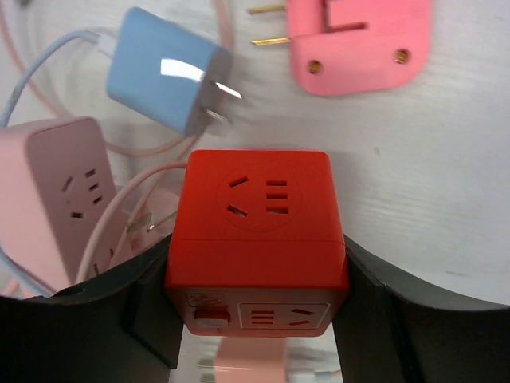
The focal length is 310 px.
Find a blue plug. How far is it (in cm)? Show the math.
Pixel: (164, 70)
Edge pixels: (116, 48), (220, 99)
Size in pixels = √((220 - 116)² + (99 - 48)²) = 116 px
Actual size ≈ 5.0 cm
Distance from the camera = focal length × actual size / size in pixels = 310 × 5.0 / 116 = 13.4 cm
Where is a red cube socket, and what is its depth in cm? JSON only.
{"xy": [260, 223], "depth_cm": 10.8}
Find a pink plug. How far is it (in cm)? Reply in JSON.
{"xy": [358, 37], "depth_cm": 12.6}
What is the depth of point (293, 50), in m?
0.13
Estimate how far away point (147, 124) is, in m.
0.17
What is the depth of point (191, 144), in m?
0.17
